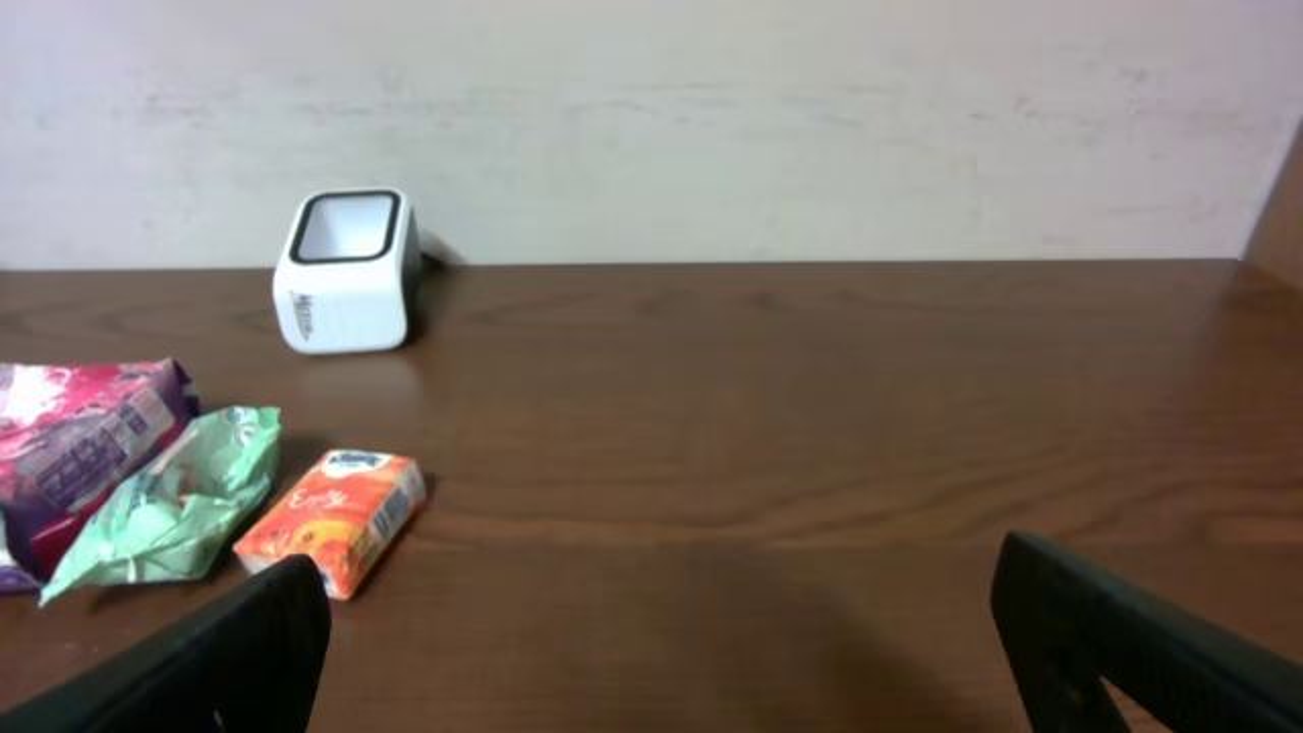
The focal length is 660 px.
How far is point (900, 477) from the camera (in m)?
0.360
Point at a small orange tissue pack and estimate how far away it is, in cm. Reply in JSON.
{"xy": [332, 522], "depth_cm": 29.5}
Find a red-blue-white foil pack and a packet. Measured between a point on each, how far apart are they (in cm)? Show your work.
Red-blue-white foil pack: pixel (92, 416), depth ≈ 32.1 cm
Packet: pixel (151, 540), depth ≈ 28.0 cm
Gap across the image ≈ 7.8 cm
Depth gap = 32.1 − 28.0 = 4.1 cm
Straight-line distance = √(gap across the image² + depth gap²) = √(7.8² + 4.1²) = 8.8 cm
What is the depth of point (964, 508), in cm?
33.9
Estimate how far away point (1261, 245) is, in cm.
60.0
